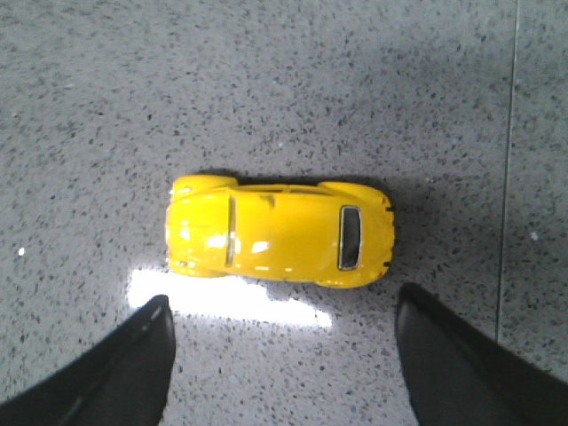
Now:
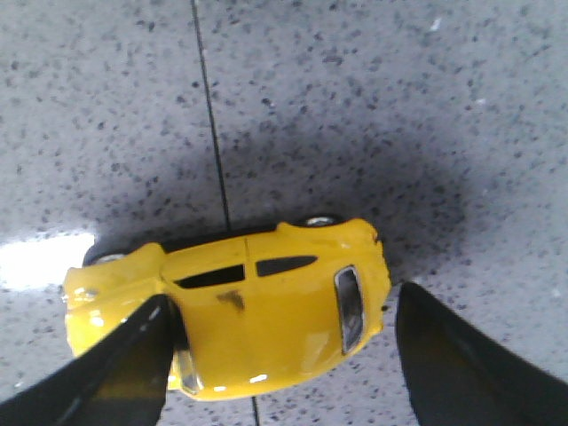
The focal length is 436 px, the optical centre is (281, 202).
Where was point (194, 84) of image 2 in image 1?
[505, 76]
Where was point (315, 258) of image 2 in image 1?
moved
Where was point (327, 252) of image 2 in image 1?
moved
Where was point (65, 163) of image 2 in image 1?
[403, 114]
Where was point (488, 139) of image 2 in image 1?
out of view
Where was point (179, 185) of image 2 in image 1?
[476, 143]
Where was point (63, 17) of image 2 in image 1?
[429, 23]
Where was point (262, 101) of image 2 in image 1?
[552, 95]
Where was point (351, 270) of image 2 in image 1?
moved
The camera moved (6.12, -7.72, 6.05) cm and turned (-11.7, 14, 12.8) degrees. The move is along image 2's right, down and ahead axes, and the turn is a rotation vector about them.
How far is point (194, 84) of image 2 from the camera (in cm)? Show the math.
Match in image 1: (505, 76)
Lens distortion: small
With the camera's turn undone = (505, 76) rotated by (11.7, -14, -12.8) degrees = (355, -49)
Shift in x = 355 - 194 = 161 px
Pixels from centre = 355 - 281 = 74 px
Depth = (focal length * move right - pixels from centre * move ahead) / shift = (436 * 6.12 - 74 * 6.05) / 161 = (2668.32 - 447.7) / 161 = 2220.62 / 161 = 13.8 cm
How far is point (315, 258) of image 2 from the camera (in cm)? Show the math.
Match in image 1: it moved, so can't triangulate
Depth ≈ 11.8 cm
